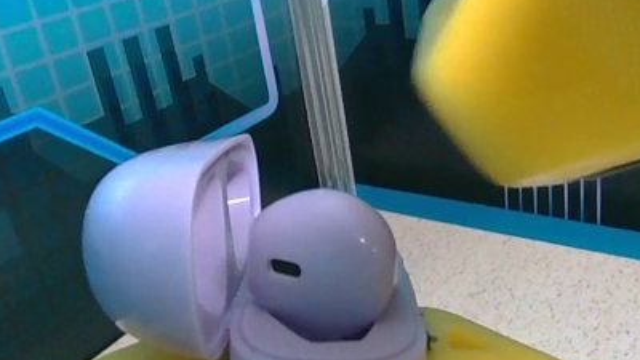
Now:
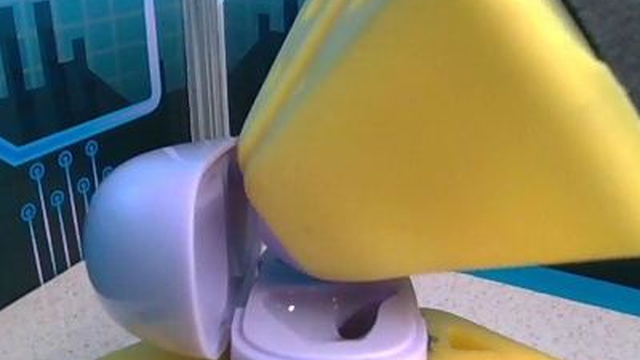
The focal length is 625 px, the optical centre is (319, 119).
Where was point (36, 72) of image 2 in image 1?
[164, 92]
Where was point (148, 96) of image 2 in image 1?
[266, 101]
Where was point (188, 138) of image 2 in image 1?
[307, 135]
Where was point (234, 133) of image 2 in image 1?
[351, 126]
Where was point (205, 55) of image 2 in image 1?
[315, 54]
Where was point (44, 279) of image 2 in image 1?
hidden
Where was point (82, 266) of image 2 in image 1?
hidden
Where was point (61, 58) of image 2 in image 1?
[185, 76]
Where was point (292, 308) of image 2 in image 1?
moved
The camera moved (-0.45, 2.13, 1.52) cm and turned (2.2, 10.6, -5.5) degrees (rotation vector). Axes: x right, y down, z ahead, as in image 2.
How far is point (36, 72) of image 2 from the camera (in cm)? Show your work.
Match in image 1: (164, 92)
Lens distortion: small
With the camera's turn undone = (164, 92) rotated by (-2.2, -10.6, 5.5) degrees = (37, 94)
Disparity in y = 94 - 72 = 22 px
Pixels from centre = 94 - 119 = -25 px
Depth = (focal length · move down - pixels from centre · move ahead) / disparity = (625 · 2.13 - (-25) · 1.52) / 22 = (1331.25 - (-38)) / 22 = 1369.25 / 22 = 62.2 cm
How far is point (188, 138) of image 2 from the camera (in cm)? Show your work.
Match in image 1: (307, 135)
Lens distortion: small
With the camera's turn undone = (307, 135) rotated by (-2.2, -10.6, 5.5) degrees = (187, 153)
Disparity in y = 153 - 138 = 15 px
Pixels from centre = 153 - 119 = 34 px
Depth = (focal length · move down - pixels from centre · move ahead) / disparity = (625 · 2.13 - 34 · 1.52) / 15 = (1331.25 - 51.68) / 15 = 1279.57 / 15 = 85.3 cm
